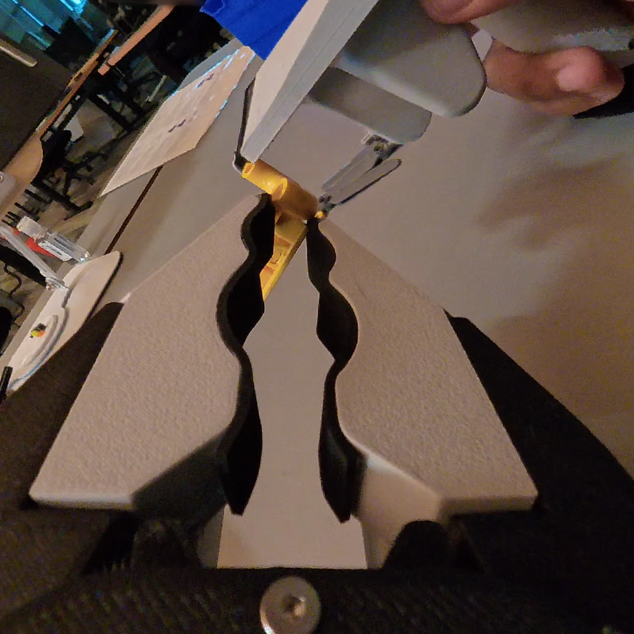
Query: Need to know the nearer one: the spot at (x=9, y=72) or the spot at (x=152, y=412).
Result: The spot at (x=152, y=412).
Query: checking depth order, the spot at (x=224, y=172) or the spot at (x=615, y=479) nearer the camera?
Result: The spot at (x=615, y=479).
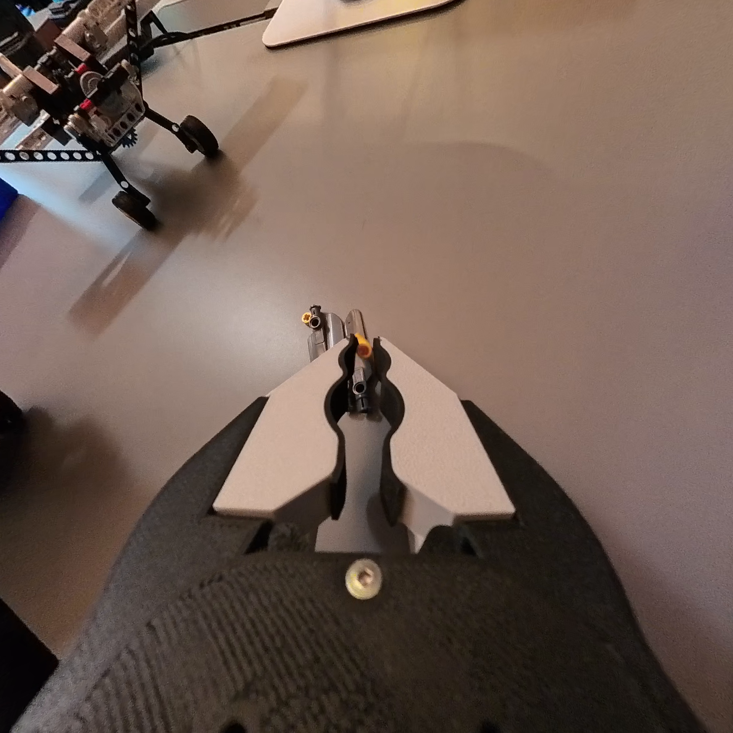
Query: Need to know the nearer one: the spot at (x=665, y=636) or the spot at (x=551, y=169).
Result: The spot at (x=665, y=636).
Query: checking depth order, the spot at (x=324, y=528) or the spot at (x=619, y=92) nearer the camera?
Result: The spot at (x=324, y=528).
